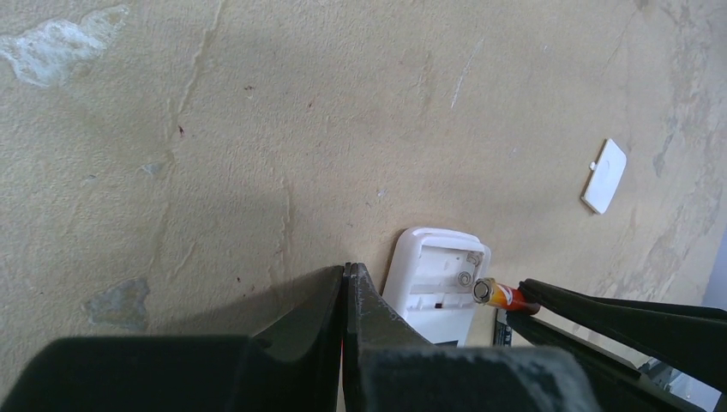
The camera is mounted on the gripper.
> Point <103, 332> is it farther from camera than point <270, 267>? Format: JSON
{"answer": false}
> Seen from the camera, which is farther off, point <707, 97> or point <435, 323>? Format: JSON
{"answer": "point <707, 97>"}
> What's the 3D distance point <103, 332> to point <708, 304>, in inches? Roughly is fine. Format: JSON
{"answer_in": 33}
